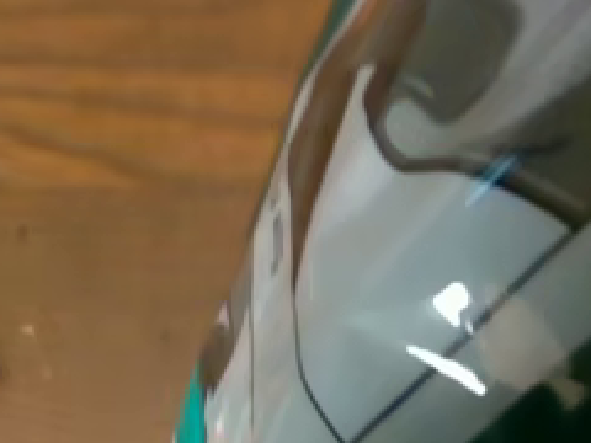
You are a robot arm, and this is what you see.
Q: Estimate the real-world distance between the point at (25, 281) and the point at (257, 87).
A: Best guess: 120 mm.
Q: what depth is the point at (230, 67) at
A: I'd estimate 232 mm.
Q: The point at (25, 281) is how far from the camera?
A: 284 mm or so.
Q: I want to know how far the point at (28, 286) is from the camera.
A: Estimated at 284 mm.
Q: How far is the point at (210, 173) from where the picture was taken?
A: 238 mm, roughly.
